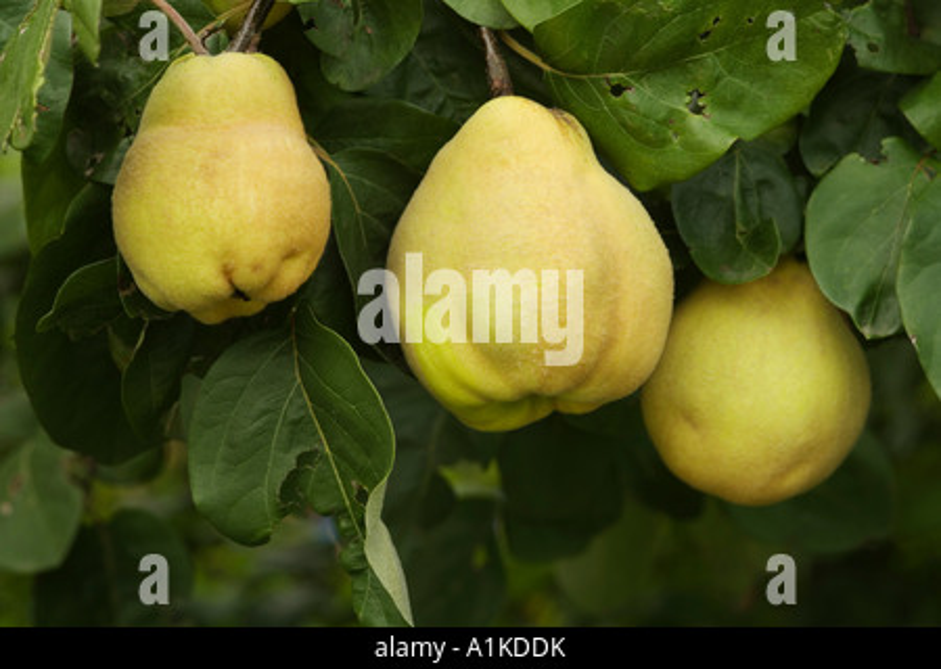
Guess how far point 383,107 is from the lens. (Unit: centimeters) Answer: It's roughly 66.4 cm from the lens.
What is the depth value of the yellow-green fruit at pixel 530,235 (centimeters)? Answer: The yellow-green fruit at pixel 530,235 sits about 60.3 cm away.
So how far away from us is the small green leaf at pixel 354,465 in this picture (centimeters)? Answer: Depth: 64.4 cm.
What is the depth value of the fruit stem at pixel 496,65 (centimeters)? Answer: The depth is 65.1 cm.
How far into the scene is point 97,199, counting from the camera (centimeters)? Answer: About 67.0 cm from the camera.
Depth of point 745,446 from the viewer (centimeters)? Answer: It's roughly 68.5 cm from the lens.
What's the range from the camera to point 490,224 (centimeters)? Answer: The depth is 60.7 cm.
